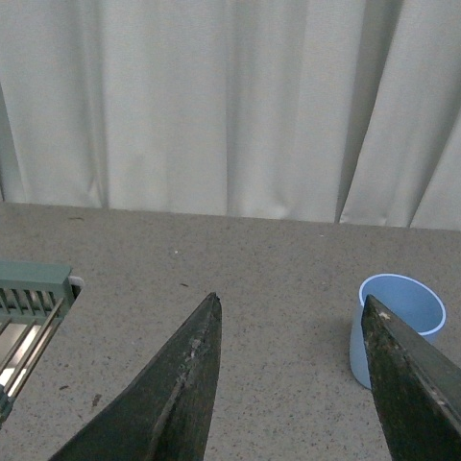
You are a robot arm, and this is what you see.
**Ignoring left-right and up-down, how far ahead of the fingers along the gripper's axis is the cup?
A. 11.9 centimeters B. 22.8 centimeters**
B.

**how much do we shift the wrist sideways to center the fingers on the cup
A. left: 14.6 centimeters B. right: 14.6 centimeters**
B.

